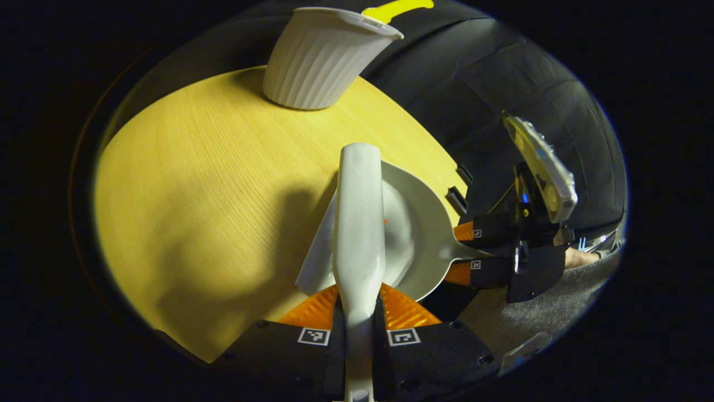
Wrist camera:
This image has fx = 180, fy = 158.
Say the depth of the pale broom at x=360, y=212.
12.1 cm or so.
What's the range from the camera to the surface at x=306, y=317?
It's 8.6 cm away.
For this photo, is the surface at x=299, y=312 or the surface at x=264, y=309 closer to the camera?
Looks like the surface at x=299, y=312.
